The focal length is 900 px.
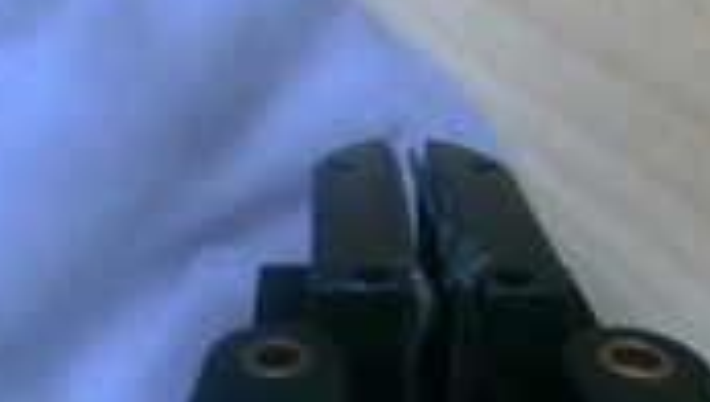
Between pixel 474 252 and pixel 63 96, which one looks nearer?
pixel 474 252

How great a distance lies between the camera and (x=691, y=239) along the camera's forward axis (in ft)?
0.42

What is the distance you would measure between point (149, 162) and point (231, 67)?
0.63 inches

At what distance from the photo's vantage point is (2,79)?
4.27 inches

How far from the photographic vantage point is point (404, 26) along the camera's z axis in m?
0.14

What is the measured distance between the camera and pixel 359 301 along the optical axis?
0.07m

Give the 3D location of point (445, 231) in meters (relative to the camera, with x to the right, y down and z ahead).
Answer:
(0.009, 0.003, 0.086)

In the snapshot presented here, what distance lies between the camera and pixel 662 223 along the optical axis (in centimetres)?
12.9

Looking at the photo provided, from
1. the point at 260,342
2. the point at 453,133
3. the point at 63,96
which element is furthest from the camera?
the point at 453,133

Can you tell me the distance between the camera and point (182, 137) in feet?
0.34

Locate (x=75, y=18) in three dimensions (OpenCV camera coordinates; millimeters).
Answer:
(-36, -23, 112)

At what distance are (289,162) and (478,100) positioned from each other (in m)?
0.04

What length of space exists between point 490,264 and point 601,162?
0.06 m

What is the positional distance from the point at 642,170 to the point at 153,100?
0.07 m

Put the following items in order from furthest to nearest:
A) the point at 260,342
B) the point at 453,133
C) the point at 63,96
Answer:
the point at 453,133
the point at 63,96
the point at 260,342

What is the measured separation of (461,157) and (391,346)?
0.03 m

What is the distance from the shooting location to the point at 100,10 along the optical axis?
0.11 meters

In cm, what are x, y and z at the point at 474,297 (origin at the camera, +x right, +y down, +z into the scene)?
(1.0, 0.8, 7.6)

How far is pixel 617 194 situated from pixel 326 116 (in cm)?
4.7

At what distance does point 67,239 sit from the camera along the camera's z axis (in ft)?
0.33

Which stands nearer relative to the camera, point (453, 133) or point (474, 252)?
point (474, 252)

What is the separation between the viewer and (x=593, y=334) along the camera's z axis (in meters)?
0.07
